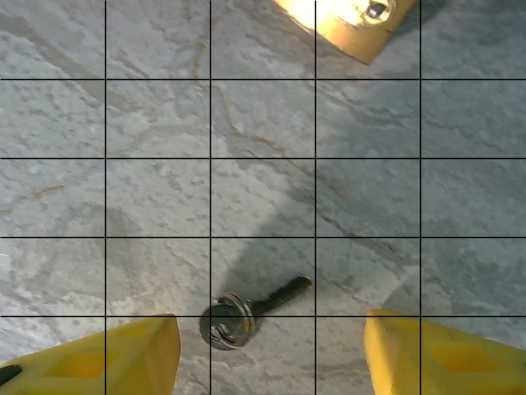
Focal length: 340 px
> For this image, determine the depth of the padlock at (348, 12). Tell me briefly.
Around 71 mm.
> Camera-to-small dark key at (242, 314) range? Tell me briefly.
Around 94 mm.
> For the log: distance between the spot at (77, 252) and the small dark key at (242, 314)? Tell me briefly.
~52 mm
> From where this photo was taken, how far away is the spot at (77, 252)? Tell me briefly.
About 100 mm.
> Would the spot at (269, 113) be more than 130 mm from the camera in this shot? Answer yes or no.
No
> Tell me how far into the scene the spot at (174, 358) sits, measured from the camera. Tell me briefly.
90 mm from the camera.
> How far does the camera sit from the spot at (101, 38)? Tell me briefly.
The spot at (101, 38) sits about 92 mm away.
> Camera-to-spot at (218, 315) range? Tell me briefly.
About 94 mm.
